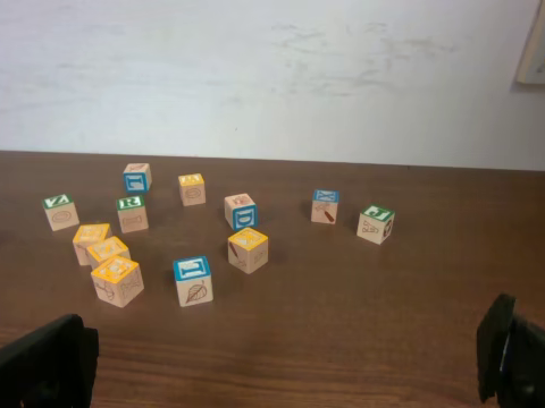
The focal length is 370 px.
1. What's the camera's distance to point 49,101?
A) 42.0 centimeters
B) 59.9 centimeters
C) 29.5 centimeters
B) 59.9 centimeters
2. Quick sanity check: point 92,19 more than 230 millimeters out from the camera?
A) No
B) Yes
B) Yes
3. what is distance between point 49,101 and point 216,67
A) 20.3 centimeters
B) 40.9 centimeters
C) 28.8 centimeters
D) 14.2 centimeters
C) 28.8 centimeters
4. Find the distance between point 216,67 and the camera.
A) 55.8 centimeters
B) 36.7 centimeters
A) 55.8 centimeters
